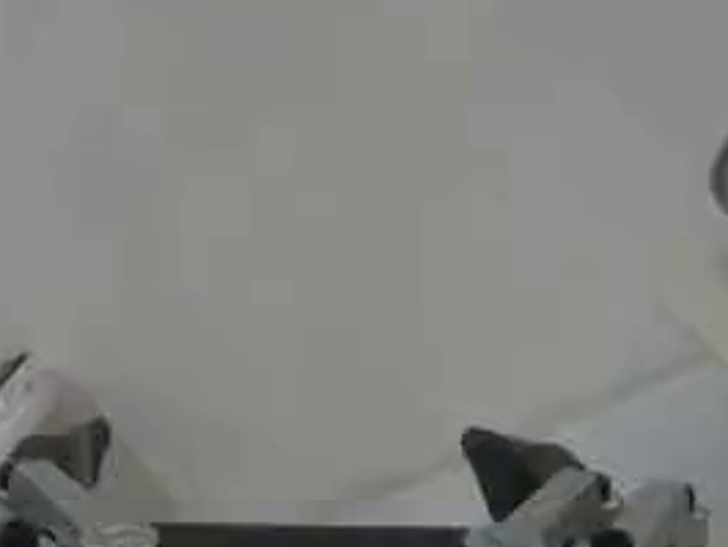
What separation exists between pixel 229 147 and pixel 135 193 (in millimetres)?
83

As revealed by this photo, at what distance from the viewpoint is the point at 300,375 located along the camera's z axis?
0.717 metres

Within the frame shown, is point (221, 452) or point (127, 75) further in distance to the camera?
point (221, 452)

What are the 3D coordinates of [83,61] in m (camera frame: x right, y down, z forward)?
(-0.212, -0.160, 0.660)

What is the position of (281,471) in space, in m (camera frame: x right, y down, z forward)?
(-0.069, 0.159, 0.739)

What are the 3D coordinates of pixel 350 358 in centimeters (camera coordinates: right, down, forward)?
(-1.3, 6.5, 71.2)

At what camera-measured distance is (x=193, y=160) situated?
26.58 inches

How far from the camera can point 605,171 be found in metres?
0.664

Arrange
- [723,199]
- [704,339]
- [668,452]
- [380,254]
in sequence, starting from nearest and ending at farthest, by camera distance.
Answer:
1. [704,339]
2. [723,199]
3. [668,452]
4. [380,254]

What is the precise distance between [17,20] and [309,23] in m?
0.223

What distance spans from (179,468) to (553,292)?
32.9 cm

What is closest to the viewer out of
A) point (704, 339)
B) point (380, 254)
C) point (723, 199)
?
point (704, 339)

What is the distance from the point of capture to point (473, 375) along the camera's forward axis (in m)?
0.711

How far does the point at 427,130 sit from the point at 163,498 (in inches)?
14.60

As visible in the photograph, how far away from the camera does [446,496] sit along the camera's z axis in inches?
27.47

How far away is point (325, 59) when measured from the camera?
650 mm

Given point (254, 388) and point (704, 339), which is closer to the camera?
point (704, 339)

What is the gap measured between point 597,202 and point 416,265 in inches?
5.37

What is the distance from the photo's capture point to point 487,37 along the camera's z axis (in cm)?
64.2

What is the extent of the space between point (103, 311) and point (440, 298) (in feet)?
0.873

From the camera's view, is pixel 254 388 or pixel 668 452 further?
pixel 254 388

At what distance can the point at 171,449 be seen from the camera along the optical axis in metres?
0.739

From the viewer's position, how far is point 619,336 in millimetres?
697
